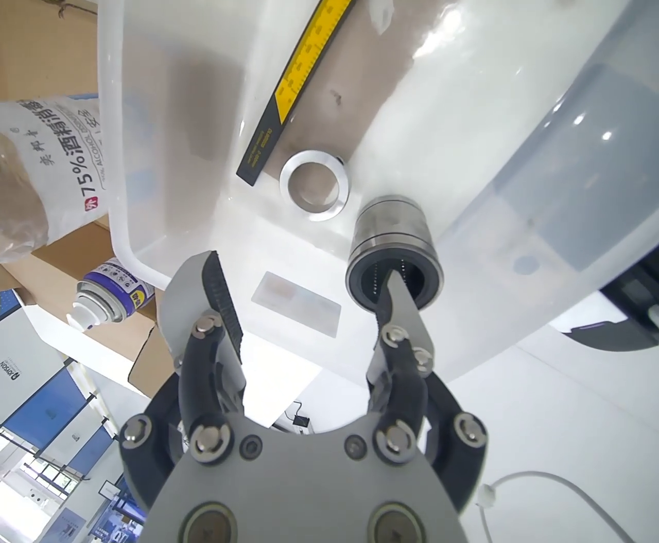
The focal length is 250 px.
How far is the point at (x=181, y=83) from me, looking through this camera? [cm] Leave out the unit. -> 11.4
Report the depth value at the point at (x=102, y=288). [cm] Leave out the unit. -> 17.5
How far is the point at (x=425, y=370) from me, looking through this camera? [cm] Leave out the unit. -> 8.4
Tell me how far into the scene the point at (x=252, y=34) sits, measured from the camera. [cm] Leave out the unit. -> 13.9
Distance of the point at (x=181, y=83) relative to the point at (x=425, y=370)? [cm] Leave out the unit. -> 16.6
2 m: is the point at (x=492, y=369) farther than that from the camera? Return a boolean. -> false
